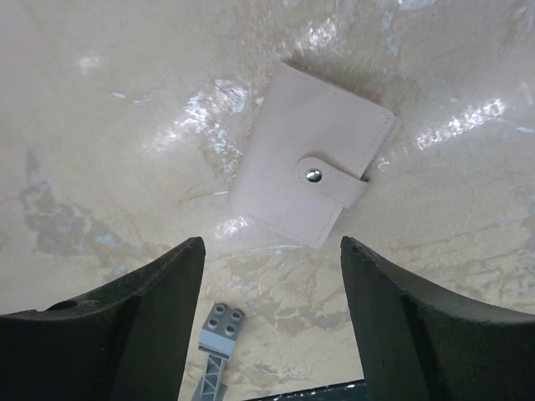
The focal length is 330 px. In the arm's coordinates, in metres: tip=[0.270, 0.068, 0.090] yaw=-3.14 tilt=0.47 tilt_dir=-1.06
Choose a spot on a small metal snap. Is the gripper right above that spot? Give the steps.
Small metal snap: at (314, 175)
Where the gripper would land: (298, 184)
Gap right in the image ~ 0.011 m
Gap up in the image ~ 0.008 m
Image right, in the arm's axes = (cos(yaw), sin(yaw)) = (cos(-3.14), sin(-3.14)) = (-1.000, -0.002)
Image up, in the arm's axes = (-sin(yaw), cos(yaw)) = (0.002, -1.000)
Move = gap right * image right + gap up * image up = 0.011 * (-1.000, -0.002) + 0.008 * (0.002, -1.000) = (-0.011, -0.008) m
New position = tip + move = (0.270, 0.068) + (-0.011, -0.008) = (0.259, 0.060) m
Distance to move = sqrt((-0.011)**2 + (-0.008)**2) = 0.014 m
Lined up (within 0.02 m)? 0.014 < 0.02, so yes
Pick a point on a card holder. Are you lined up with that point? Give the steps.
Card holder: at (316, 137)
Where the gripper would land: (298, 184)
Gap right in the image ~ 0.010 m
Gap up in the image ~ 0.032 m
Image right, in the arm's axes = (cos(yaw), sin(yaw)) = (cos(-3.14), sin(-3.14)) = (-1.000, -0.002)
Image up, in the arm's axes = (-sin(yaw), cos(yaw)) = (0.002, -1.000)
Move = gap right * image right + gap up * image up = 0.010 * (-1.000, -0.002) + 0.032 * (0.002, -1.000) = (-0.010, -0.032) m
New position = tip + move = (0.270, 0.068) + (-0.010, -0.032) = (0.260, 0.036) m
Distance to move = sqrt((-0.010)**2 + (-0.032)**2) = 0.034 m
Lined up (within 0.02 m)? 0.034 >= 0.02, so no
